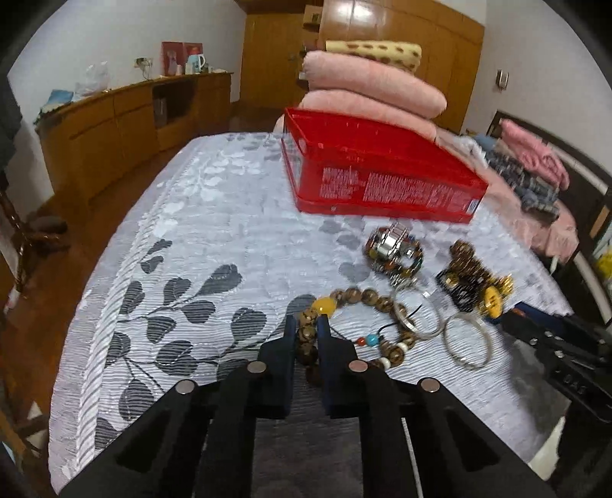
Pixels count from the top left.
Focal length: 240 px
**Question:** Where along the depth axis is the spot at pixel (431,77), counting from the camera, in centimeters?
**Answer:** 212

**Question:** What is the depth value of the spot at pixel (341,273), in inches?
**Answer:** 7

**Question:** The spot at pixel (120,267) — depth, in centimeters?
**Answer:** 14

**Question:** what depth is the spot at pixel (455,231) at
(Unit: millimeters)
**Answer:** 244

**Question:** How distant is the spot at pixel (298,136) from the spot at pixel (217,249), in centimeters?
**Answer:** 13

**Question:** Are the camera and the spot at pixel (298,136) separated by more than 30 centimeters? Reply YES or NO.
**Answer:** NO

